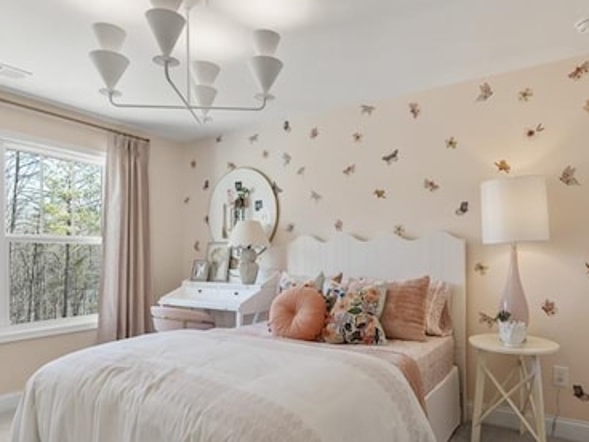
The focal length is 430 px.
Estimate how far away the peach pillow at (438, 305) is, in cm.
287.0
